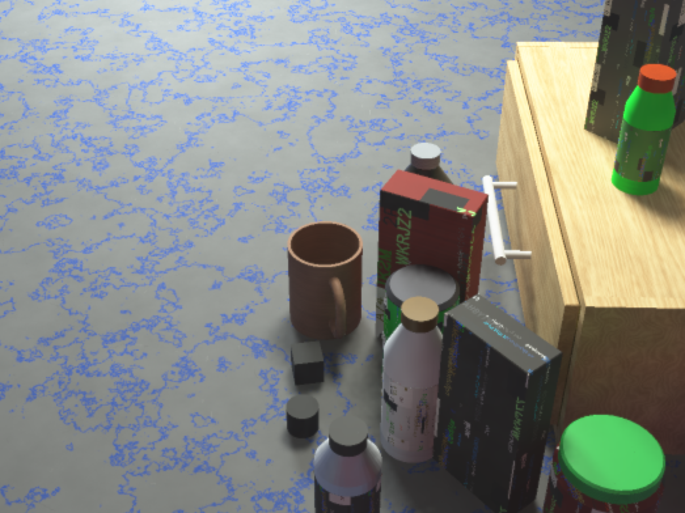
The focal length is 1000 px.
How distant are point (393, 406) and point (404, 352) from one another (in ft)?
0.195

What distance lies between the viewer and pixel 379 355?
0.988m

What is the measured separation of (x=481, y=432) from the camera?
31.81 inches

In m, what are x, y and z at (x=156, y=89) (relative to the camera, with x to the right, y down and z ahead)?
(-0.265, -0.238, 1.411)

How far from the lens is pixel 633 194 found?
35.84 inches

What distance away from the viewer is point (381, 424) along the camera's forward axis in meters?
0.886

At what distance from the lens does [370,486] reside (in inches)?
30.44

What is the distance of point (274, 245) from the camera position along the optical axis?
112.7 cm

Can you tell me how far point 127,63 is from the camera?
1474 mm

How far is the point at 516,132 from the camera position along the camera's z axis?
1.074 metres

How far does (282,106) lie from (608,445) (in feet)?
2.505

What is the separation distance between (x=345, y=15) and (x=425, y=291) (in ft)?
2.785

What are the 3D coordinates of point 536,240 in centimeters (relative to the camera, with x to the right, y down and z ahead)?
(18.3, -1.6, 94.7)

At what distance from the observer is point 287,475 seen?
871 mm

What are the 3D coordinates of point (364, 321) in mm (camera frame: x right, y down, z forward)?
(23, 66, 1027)

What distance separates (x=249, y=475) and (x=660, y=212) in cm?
42.9
